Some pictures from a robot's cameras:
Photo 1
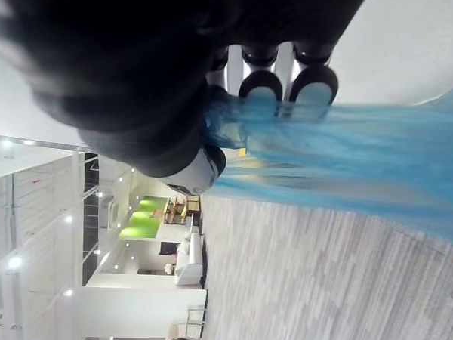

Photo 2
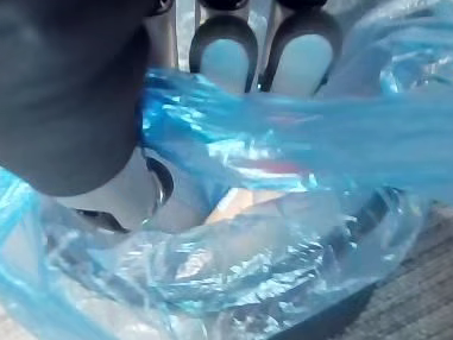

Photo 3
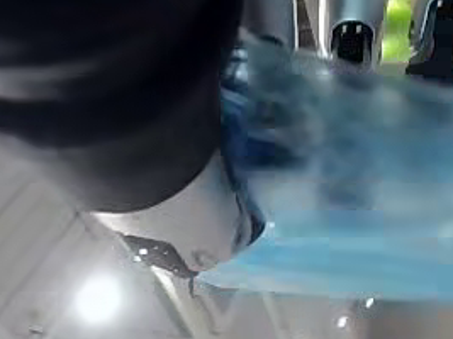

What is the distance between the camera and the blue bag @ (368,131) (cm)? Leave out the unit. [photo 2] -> 10
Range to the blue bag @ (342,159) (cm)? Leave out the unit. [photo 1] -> 9
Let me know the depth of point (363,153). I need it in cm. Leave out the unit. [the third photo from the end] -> 9
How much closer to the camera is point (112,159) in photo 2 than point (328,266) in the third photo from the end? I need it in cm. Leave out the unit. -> 110
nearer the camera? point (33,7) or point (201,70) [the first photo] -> point (33,7)
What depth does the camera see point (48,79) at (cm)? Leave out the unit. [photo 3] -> 6
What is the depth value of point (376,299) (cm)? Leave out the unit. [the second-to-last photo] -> 36
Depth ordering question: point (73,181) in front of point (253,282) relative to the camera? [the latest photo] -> Yes
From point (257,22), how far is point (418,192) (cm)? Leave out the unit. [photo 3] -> 5
